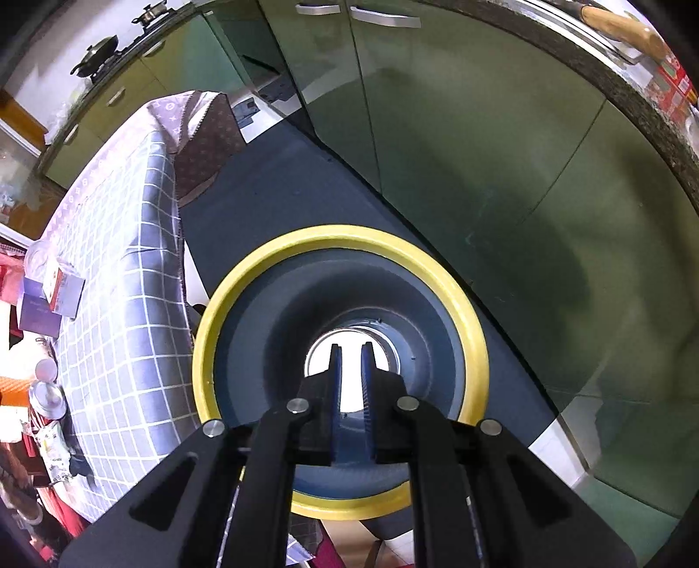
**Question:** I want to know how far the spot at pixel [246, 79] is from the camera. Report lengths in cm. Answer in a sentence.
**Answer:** The estimated depth of the spot at pixel [246, 79] from the camera is 112.6 cm.

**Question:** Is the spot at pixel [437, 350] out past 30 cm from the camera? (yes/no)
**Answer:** No.

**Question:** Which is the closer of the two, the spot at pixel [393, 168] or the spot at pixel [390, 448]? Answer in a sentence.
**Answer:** Between the spot at pixel [393, 168] and the spot at pixel [390, 448], the one that comes first in depth is the spot at pixel [390, 448].

